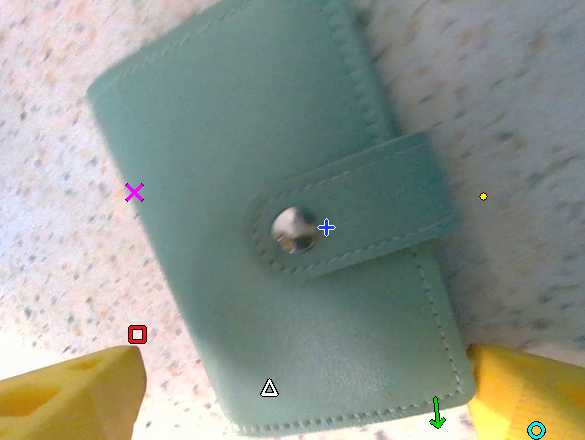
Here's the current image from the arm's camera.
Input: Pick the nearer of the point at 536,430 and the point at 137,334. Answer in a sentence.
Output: The nearer one is the point at 536,430.
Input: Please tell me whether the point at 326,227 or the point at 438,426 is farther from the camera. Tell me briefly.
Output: The point at 438,426.
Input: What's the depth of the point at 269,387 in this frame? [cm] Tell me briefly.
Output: Around 9.7 centimetres.
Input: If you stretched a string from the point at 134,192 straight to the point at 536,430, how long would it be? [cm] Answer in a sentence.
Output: That's roughly 10.1 centimetres.
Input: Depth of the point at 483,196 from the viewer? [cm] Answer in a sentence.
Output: The point at 483,196 sits about 8.8 centimetres away.
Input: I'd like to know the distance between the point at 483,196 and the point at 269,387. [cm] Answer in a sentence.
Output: It comes to 7.2 centimetres.
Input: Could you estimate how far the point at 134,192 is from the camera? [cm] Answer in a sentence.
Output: The camera is 9.8 centimetres from the point at 134,192.
